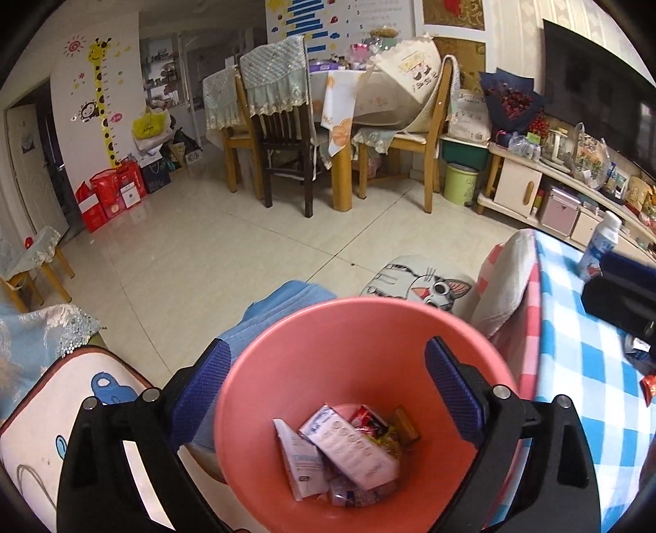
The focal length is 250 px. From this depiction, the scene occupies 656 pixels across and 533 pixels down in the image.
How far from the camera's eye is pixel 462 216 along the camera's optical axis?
1.317m

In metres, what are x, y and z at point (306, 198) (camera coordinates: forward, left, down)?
(1.295, 0.122, -0.387)

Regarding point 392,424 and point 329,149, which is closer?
point 392,424

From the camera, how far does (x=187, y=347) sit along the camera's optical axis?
0.752 metres

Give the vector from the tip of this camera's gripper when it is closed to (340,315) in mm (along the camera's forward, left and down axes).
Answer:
(94, -10, 5)

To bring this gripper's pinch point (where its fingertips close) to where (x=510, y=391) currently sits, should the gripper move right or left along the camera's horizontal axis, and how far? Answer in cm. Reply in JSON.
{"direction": "right", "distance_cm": 6.2}

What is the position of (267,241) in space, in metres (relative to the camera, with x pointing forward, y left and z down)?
(1.209, 0.302, -0.146)

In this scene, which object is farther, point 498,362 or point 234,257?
point 234,257

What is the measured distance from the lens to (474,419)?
2.37 inches

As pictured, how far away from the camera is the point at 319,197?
1529 millimetres

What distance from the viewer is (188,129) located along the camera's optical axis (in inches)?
109.68

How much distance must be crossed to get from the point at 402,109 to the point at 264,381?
133.6 cm

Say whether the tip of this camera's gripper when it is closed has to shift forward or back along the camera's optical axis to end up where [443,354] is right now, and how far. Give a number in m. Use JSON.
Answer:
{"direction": "back", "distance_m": 0.038}

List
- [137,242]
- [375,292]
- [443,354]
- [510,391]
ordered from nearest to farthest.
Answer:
[510,391]
[443,354]
[375,292]
[137,242]

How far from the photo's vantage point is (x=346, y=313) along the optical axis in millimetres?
224

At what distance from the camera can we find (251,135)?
1.228 metres

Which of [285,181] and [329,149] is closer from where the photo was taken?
[329,149]

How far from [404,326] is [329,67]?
1.205 meters

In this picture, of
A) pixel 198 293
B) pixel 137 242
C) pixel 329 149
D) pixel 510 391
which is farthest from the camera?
pixel 137 242

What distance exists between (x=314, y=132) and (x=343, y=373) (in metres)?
1.093

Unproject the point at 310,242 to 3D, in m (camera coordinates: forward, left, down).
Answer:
(1.183, 0.089, -0.138)

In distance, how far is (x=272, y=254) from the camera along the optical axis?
1.132m

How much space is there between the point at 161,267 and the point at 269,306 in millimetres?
1164

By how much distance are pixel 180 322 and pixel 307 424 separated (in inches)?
30.31

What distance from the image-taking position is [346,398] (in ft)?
1.104

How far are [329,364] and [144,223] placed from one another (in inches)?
78.42

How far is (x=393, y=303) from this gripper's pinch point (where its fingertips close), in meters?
0.101
